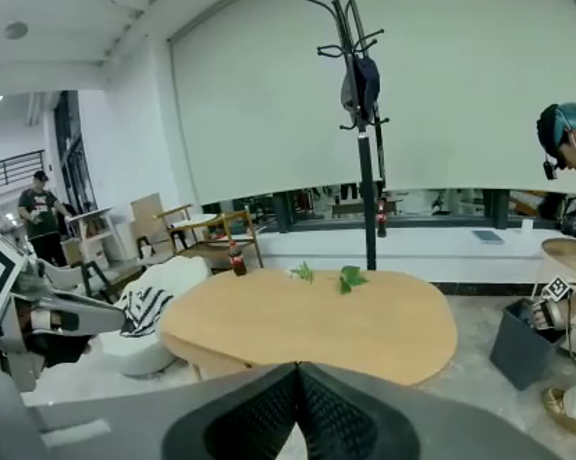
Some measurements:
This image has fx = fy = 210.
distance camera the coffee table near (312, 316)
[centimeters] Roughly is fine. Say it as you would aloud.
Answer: Fifty-five centimetres.
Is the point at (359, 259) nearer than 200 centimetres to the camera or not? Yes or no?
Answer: Yes.
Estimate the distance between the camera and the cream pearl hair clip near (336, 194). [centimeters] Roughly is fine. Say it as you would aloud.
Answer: Not in this picture.
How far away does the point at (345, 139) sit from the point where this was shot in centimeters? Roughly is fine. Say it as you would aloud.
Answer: One hundred thirty-one centimetres.
